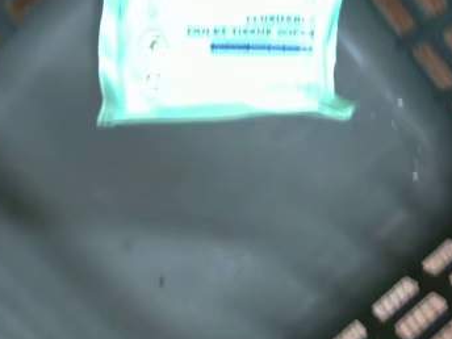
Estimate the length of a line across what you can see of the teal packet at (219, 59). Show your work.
Physical size ~ 12.0 cm
Edge pixels: (99, 59), (335, 59)
Apparent size = 335 - 99 = 236 px
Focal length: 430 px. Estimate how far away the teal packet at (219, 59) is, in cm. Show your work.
Depth = focal length * physical size / apparent size = 430 * 12.0 / 236 = 21.9 cm
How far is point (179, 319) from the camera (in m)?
0.250
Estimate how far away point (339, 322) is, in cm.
24.8
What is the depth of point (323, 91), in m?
0.223
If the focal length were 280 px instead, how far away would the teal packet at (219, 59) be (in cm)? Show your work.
Depth = focal length * physical size / apparent size = 280 * 12.0 / 236 = 14.2 cm
